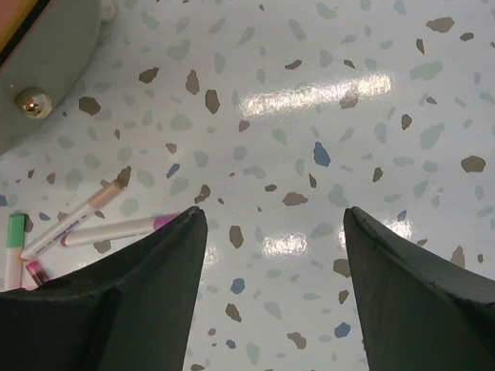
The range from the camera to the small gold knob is 11 in.
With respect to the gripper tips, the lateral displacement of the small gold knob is 7 in to the left.
